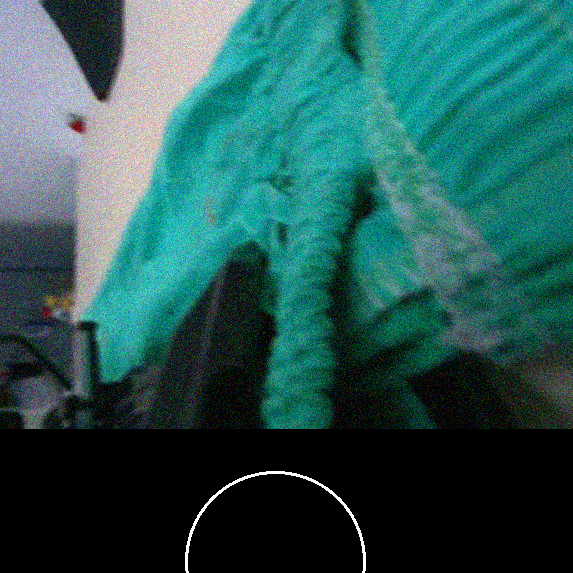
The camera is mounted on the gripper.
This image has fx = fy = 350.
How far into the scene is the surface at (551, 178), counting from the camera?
approximately 5.5 centimeters

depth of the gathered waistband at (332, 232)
approximately 6.4 centimeters

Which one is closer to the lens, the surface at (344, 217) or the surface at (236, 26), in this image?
the surface at (344, 217)

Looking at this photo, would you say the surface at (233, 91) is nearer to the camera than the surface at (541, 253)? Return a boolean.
false

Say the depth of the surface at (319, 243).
approximately 6.4 centimeters

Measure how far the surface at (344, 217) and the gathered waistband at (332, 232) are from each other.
approximately 0.4 centimeters

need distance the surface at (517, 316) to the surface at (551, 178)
approximately 2.3 centimeters

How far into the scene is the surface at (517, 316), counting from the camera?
approximately 5.8 centimeters

